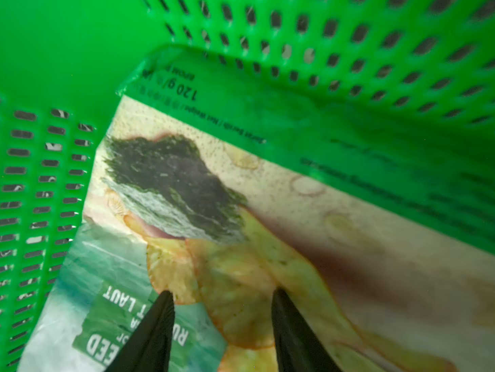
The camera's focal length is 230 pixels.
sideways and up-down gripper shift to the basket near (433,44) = Right 5.0 cm; up 8.9 cm.
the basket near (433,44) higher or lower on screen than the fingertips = Higher.
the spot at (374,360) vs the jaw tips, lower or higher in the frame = Lower.
